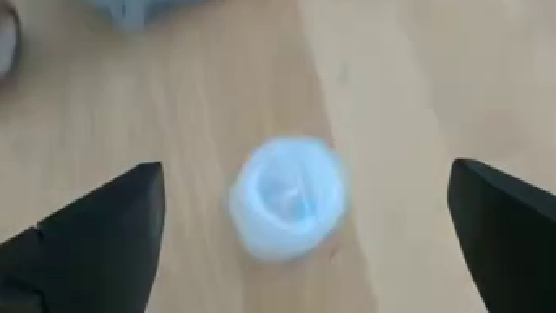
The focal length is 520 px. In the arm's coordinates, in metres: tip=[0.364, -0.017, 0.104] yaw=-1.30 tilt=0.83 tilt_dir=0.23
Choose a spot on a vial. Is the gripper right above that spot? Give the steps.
Vial: at (287, 197)
Spot straight below the gripper: (269, 261)
Gap right in the image ≈ 0.007 m
Gap up in the image ≈ 0.023 m
Image right, in the arm's axes = (cos(yaw), sin(yaw)) = (cos(-1.30), sin(-1.30)) = (0.267, -0.964)
Image up, in the arm's axes = (-sin(yaw), cos(yaw)) = (0.964, 0.267)
Move = gap right × image right + gap up × image up = 0.007 × (0.267, -0.964) + 0.023 × (0.964, 0.267) = (0.024, -0.001) m
New position = tip + move = (0.364, -0.017) + (0.024, -0.001) = (0.388, -0.018) m
Length of the move = √(0.024² + (-0.001)²) = 0.024 m
Lined up (within 0.02 m)? 0.024 ≥ 0.02, so no
